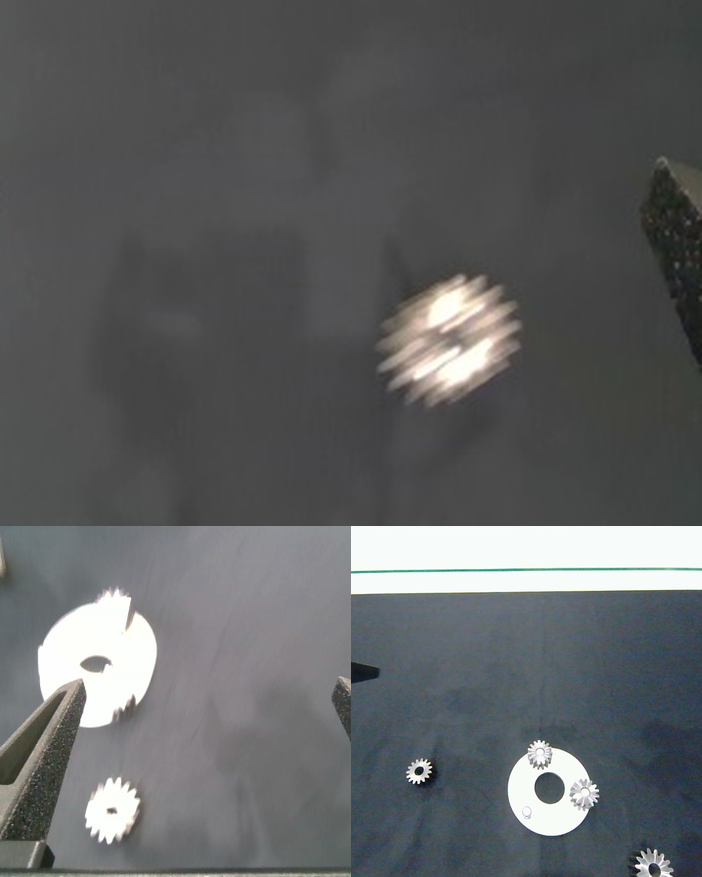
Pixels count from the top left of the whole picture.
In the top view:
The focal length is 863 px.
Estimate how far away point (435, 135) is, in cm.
34.8
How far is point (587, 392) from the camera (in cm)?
34.6
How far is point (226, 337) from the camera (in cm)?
34.6
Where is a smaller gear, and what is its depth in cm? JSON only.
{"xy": [451, 337], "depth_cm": 34.6}
